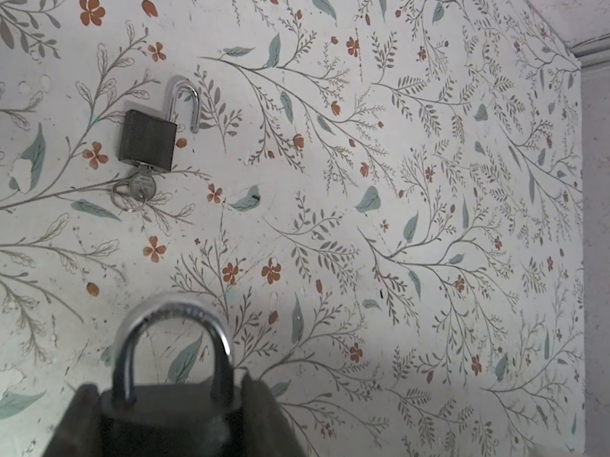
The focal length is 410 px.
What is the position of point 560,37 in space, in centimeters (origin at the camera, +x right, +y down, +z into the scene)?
(37.4, -28.4, 75.6)

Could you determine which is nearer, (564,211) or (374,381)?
(374,381)

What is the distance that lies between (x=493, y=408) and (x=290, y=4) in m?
0.42

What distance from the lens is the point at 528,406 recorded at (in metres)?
0.57

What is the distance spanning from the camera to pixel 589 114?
78.2 cm

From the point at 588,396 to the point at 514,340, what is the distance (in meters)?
0.24

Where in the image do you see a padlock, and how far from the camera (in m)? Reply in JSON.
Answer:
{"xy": [168, 442], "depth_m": 0.084}

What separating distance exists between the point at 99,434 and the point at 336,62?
33.0 centimetres

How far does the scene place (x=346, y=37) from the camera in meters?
0.37

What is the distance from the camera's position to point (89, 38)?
7.90 inches

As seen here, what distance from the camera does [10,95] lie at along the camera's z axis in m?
0.17

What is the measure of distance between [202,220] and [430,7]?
1.170 feet

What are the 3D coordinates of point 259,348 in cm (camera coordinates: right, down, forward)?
(-3.4, 7.5, 29.1)

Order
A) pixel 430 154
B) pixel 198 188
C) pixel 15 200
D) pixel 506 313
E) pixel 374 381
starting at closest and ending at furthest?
pixel 15 200 → pixel 198 188 → pixel 374 381 → pixel 430 154 → pixel 506 313

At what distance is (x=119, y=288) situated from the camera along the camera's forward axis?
217mm

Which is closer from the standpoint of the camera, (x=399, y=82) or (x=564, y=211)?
(x=399, y=82)

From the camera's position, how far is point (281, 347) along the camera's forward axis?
0.31 metres

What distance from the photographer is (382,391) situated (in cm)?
38.6
